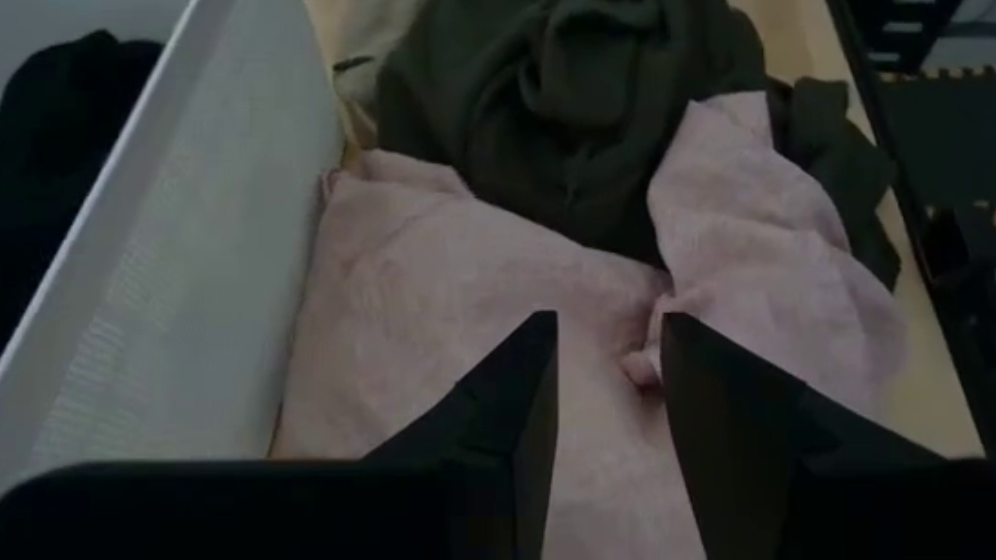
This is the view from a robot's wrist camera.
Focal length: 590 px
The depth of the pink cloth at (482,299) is 31.9cm.
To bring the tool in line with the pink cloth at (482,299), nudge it left.
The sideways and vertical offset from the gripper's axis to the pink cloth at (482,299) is 5.2cm left and 8.4cm down.
